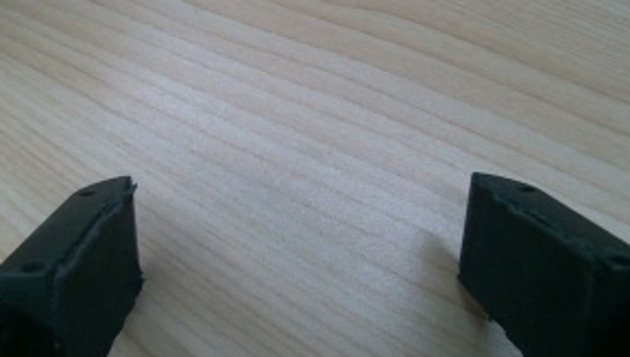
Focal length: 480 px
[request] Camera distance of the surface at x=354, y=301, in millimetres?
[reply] Maybe 104 millimetres.
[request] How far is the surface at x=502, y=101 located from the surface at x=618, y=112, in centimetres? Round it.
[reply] The distance is about 3 centimetres.
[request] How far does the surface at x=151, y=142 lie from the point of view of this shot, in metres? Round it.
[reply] The depth is 0.12 metres.
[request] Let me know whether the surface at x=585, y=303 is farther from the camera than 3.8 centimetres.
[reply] Yes.
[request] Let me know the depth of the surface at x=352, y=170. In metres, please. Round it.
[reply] Approximately 0.12 metres.
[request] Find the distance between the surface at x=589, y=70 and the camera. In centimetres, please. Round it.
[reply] Close to 14 centimetres.
